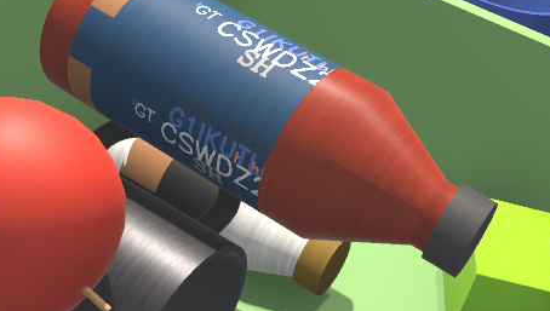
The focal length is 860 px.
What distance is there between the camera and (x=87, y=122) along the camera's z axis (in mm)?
466

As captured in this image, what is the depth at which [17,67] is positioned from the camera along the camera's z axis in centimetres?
39.5

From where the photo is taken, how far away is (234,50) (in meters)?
0.306

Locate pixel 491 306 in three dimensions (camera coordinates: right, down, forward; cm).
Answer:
(9.8, 6.8, 38.7)

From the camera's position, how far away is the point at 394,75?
0.466 meters

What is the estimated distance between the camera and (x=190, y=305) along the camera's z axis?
14.19 inches

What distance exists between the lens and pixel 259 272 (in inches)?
16.29

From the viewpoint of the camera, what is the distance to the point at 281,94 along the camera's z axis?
29.6 cm

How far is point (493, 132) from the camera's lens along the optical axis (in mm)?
448

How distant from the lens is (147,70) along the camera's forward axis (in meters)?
0.311

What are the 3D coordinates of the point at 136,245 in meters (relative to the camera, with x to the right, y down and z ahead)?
(-0.049, 0.031, 0.302)

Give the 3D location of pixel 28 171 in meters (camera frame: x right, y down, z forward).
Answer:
(-0.068, 0.004, 0.238)
